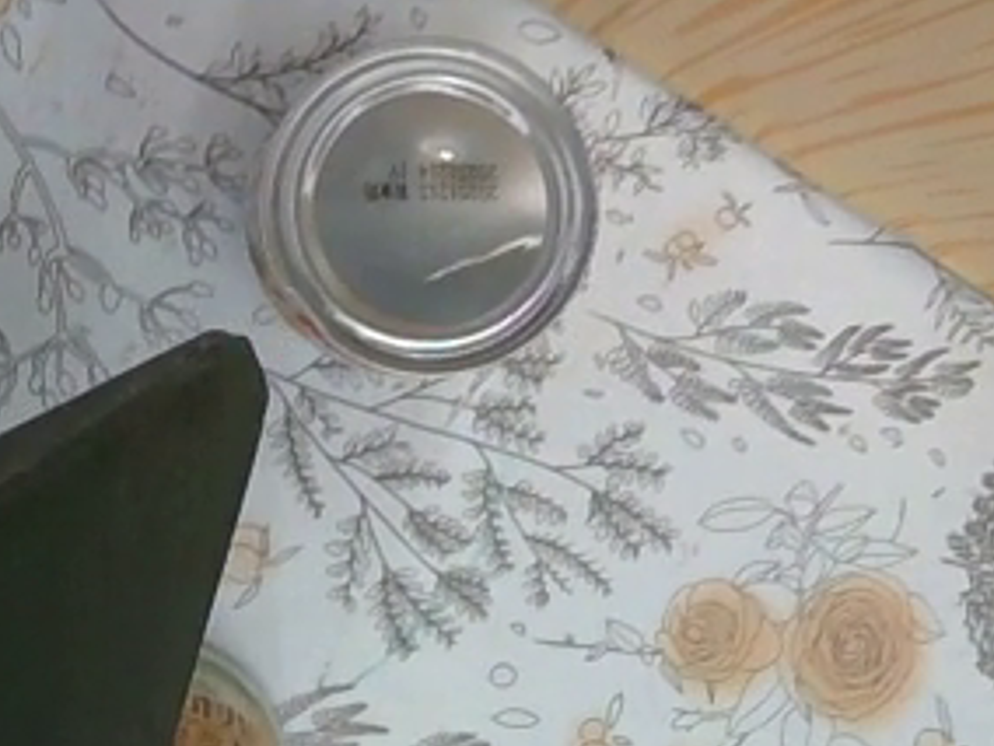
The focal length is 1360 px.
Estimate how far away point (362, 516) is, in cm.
32.4
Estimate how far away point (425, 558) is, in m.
0.328
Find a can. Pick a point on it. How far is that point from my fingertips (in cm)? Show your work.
Where the fingertips would meet: pixel (650, 373), depth ≈ 14.9 cm
Can: pixel (421, 218), depth ≈ 25.9 cm
Ahead = object depth - fingertip depth = 25.9 - 14.9 = 11.0 cm
Right of the fingertips ≈ -4.6 cm
Down from the fingertips ≈ -1.6 cm
Distance = √(ahead² + right² + down²) = √(11.0² + (-4.6)² + (-1.6)²) = 12.0 cm
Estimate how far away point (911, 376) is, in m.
0.376
